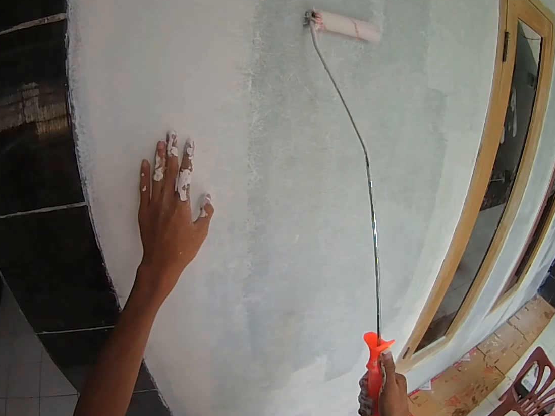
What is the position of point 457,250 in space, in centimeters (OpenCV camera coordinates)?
(55.5, 13.2, 83.8)

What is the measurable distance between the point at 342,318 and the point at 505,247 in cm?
89.5

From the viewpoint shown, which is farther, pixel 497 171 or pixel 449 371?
pixel 449 371

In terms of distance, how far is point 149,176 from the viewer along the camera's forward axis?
14.76 inches

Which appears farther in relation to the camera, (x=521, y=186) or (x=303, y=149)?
(x=521, y=186)

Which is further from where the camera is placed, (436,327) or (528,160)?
(436,327)

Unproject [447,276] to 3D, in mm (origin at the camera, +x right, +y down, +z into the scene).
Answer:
(557, 225, 891)

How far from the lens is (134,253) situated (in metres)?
0.44

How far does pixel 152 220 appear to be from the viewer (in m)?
0.37

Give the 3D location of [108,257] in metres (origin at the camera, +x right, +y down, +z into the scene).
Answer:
(-0.256, 0.076, 0.419)

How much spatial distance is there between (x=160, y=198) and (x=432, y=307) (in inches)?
38.94

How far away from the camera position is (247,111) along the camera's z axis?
0.40m

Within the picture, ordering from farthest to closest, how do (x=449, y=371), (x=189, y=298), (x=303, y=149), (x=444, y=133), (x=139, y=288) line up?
(x=449, y=371), (x=444, y=133), (x=189, y=298), (x=303, y=149), (x=139, y=288)

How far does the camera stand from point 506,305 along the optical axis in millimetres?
1711

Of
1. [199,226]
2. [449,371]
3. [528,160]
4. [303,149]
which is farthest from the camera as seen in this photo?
[449,371]

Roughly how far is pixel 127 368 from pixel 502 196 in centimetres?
113.8

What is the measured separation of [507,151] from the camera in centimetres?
74.8

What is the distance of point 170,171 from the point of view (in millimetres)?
372

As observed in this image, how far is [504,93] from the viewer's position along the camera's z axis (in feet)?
2.03

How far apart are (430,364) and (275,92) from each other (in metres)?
1.67

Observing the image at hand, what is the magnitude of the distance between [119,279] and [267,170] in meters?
0.29

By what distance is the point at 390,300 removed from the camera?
0.79 m

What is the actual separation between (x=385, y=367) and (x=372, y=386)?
0.04m
